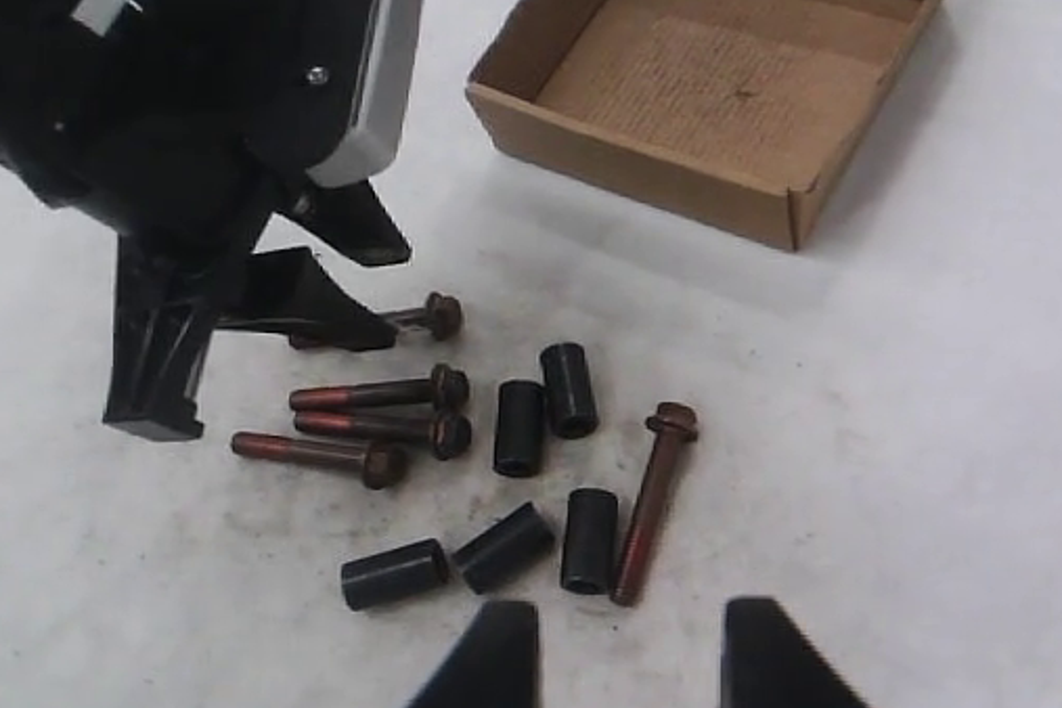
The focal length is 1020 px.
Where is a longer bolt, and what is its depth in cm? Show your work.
Location: (652, 499)
Edges: (611, 599), (680, 403)
Apparent size = sqrt((680 - 611)**2 + (599 - 403)**2) = 208 px
Actual size ~ 7.5 cm
Distance = focal length * actual size / apparent size = 1020 * 7.5 / 208 = 36.8 cm
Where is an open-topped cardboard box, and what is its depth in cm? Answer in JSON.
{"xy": [631, 162], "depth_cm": 41.0}
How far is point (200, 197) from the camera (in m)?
0.274
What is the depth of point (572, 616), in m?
0.360
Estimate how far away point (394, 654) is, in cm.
36.5
